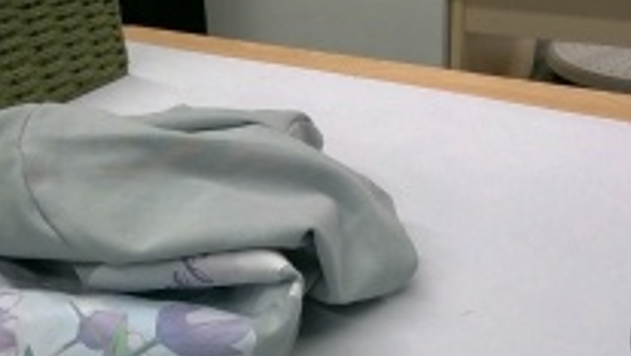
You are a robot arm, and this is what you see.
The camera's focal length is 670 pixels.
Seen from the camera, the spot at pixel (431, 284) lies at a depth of 29.4 cm.
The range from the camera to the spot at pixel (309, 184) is 27.1 cm.
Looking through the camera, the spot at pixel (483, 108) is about 45.5 cm away.
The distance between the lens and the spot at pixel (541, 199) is 35.1 cm.
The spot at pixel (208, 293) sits 25.2 cm from the camera.
